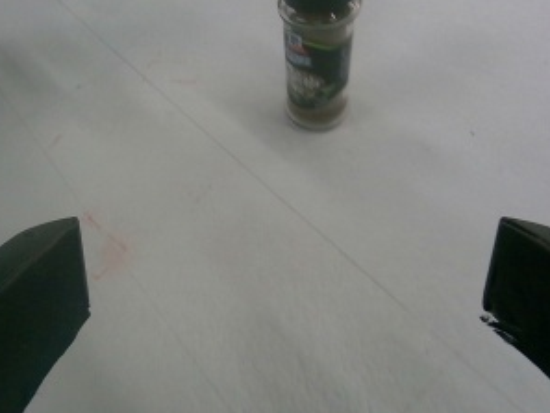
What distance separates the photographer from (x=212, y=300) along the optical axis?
0.673 feet

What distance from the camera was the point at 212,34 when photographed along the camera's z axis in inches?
12.81

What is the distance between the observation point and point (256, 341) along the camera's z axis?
0.634 feet

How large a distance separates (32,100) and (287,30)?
0.212 metres

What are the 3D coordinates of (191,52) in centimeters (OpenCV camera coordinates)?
(-6.6, -12.2, 31.4)

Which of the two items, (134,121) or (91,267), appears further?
(134,121)

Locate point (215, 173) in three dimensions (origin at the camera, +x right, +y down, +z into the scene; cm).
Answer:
(-3.7, -2.1, 24.9)

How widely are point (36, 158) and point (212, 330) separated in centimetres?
17.7

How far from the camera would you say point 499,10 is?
0.314 meters

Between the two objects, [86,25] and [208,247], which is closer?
[208,247]

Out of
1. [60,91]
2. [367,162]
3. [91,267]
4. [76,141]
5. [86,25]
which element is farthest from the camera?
[86,25]

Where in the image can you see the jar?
(319,58)

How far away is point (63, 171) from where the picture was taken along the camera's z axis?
25.7 centimetres

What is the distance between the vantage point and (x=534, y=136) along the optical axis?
249 millimetres

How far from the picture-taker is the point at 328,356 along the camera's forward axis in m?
0.188

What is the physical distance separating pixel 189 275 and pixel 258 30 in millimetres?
213

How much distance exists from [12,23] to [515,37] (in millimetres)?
421

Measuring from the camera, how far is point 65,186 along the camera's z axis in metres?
0.251
